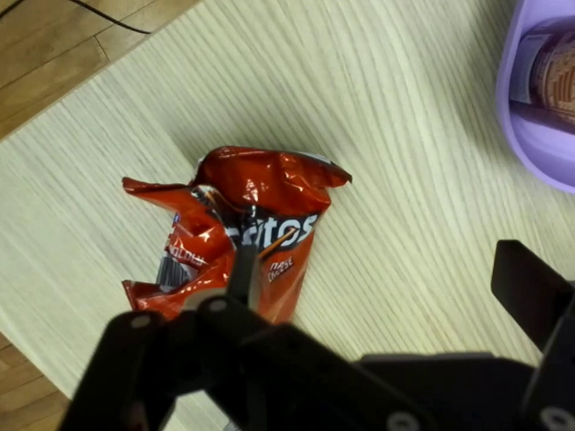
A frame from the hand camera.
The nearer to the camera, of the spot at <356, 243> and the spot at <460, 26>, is the spot at <460, 26>.
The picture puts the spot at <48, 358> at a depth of thirty-one centimetres.
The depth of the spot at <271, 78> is twenty-four centimetres.
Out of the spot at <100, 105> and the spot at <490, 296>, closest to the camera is the spot at <100, 105>.
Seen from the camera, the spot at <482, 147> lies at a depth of twenty-six centimetres.
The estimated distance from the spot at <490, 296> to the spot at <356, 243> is ten centimetres.
